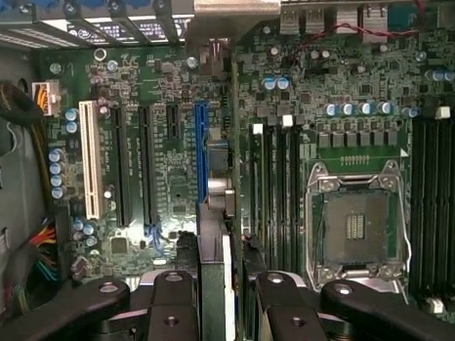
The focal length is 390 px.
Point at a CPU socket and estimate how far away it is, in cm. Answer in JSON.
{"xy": [357, 236], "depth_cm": 29.6}
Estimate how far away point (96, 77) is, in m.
0.278
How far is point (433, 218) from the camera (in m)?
0.293
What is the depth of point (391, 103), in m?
0.287
